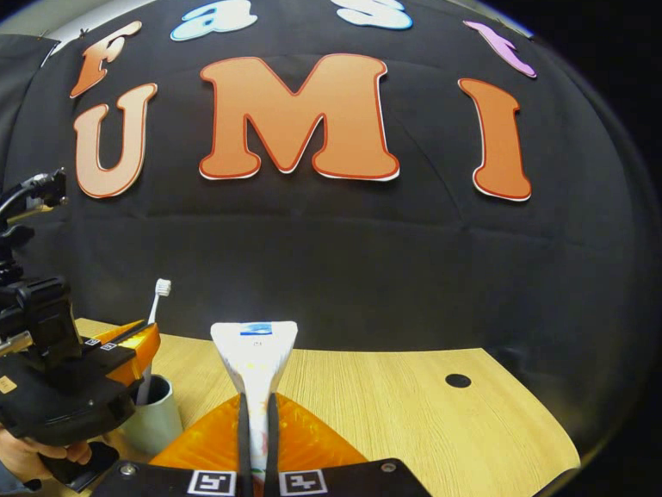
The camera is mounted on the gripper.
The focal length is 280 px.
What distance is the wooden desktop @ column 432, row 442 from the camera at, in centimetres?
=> 26.9 centimetres.
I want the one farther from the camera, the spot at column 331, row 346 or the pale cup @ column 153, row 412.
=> The spot at column 331, row 346.
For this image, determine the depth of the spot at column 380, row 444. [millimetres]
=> 271 millimetres.
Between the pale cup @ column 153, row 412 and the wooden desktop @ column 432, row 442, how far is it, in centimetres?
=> 35.5 centimetres.
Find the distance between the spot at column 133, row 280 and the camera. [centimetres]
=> 51.8 centimetres.
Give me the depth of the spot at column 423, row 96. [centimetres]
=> 43.3 centimetres.
